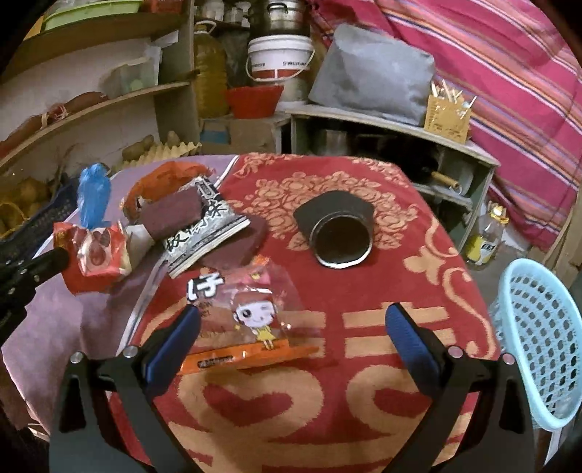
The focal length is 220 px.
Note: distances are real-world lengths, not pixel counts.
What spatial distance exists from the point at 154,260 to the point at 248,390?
17.4 cm

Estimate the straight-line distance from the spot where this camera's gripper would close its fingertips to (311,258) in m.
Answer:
0.096

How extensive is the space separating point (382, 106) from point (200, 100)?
0.700 meters

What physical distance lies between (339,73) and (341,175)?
2.005ft

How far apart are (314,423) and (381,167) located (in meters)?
0.425

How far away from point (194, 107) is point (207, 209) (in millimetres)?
708

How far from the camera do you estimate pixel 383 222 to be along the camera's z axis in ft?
0.877

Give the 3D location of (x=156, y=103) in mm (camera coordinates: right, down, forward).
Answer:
(-592, -594, 716)

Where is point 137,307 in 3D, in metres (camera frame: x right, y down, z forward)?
(-0.146, 0.065, 0.168)

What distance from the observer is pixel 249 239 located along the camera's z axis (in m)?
0.221

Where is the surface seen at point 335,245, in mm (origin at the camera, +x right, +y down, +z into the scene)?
(39, 6, 198)

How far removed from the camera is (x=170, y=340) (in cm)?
7.5

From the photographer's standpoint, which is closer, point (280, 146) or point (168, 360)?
point (168, 360)

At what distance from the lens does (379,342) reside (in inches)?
5.84

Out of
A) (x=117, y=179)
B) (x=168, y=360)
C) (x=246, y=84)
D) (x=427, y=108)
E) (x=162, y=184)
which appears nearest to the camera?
(x=168, y=360)

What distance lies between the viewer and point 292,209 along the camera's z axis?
0.957ft

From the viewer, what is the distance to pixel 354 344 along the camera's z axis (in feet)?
0.489

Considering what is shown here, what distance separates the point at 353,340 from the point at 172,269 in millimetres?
175

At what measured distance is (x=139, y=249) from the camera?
187mm

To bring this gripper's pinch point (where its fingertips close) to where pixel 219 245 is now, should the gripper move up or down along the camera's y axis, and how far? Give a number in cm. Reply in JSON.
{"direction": "up", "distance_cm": 3.0}

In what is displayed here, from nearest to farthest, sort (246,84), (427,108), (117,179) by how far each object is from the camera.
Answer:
(117,179) → (427,108) → (246,84)

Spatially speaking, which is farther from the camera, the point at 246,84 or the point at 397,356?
the point at 246,84

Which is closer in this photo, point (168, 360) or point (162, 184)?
point (168, 360)

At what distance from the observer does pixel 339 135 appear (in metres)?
0.779

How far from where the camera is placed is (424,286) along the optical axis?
18.6cm

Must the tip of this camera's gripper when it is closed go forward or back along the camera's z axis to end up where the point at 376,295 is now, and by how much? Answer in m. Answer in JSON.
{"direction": "forward", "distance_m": 0.055}

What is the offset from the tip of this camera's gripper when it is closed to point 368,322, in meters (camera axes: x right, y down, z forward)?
(0.060, 0.030, 0.034)
